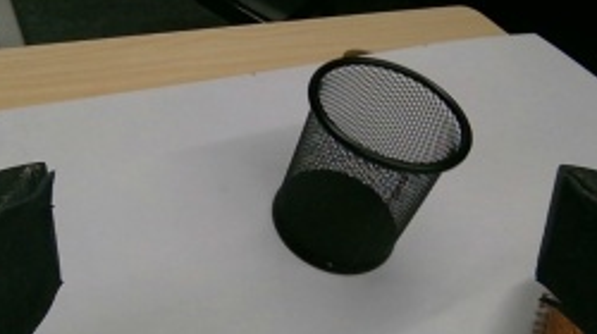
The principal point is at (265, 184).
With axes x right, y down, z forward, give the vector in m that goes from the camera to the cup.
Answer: [0.077, -0.031, 0.330]
